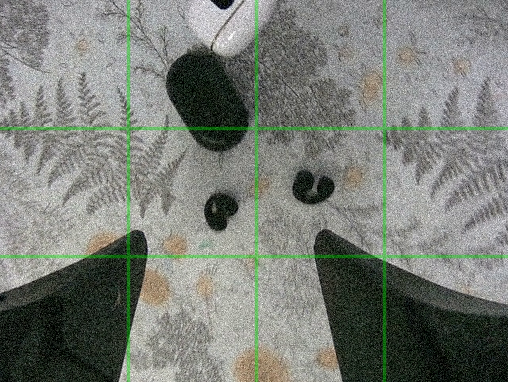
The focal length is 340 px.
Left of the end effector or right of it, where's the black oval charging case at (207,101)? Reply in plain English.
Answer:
The lateral correction needed for the black oval charging case at (207,101) is to the left.
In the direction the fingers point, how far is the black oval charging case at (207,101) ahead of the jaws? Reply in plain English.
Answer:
Along the gripper's pointing direction, the black oval charging case at (207,101) lies ahead of the fingertips by 100 mm.
